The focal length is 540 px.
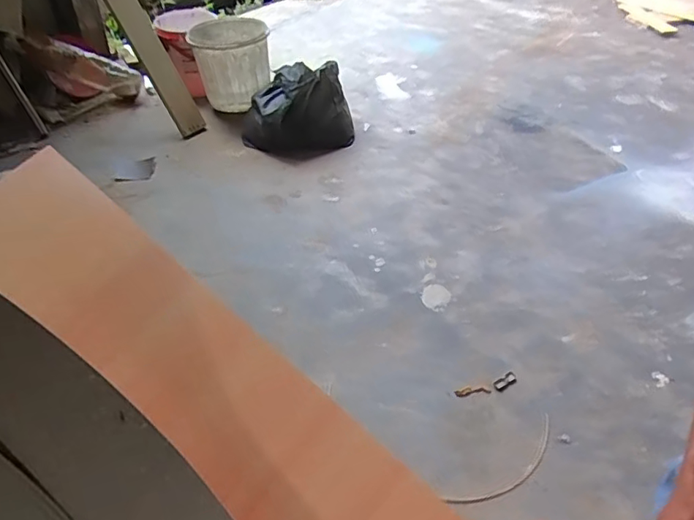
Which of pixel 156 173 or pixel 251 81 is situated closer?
pixel 156 173

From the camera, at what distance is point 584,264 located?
3.562ft

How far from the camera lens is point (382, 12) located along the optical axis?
80.01 inches

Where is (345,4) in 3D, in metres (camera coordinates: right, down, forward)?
(-0.004, -0.963, 2.030)

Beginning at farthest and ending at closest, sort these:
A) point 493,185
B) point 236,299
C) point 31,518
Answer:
point 493,185 > point 236,299 > point 31,518

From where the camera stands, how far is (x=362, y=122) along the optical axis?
1.47 m

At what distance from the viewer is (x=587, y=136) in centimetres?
141.6

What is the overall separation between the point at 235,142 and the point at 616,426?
105.6 centimetres

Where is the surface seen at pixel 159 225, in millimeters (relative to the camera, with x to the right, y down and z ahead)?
(-382, -71, 1115)

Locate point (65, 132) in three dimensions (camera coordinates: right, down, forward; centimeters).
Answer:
(-71.2, -32.3, 139.0)

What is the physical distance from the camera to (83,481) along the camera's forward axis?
1.077ft

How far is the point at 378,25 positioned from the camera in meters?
1.92

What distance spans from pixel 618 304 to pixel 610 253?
0.497ft

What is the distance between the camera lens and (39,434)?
0.33 m

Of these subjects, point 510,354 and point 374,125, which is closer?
point 510,354

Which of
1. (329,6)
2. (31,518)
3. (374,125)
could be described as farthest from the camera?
(329,6)

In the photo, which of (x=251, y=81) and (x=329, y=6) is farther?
(x=329, y=6)

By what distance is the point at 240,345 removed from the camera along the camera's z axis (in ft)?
1.23

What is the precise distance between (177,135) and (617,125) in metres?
1.18

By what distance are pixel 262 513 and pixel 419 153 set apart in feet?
3.69

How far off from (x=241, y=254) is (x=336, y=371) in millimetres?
338

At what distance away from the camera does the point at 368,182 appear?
126.3cm

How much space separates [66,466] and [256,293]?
26.06 inches
